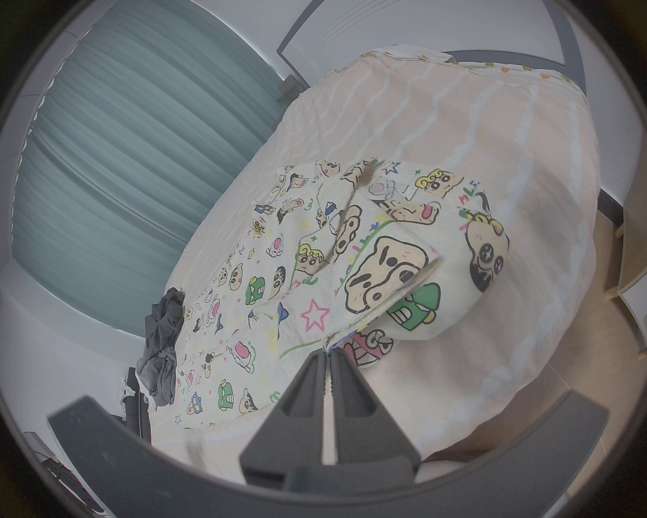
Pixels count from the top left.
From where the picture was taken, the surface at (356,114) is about 30.7cm away.
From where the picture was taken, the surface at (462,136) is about 15.1cm away.
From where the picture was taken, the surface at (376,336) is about 10.6cm away.
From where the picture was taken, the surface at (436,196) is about 14.4cm away.
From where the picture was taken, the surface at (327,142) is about 35.0cm away.
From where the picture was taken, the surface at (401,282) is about 8.6cm away.
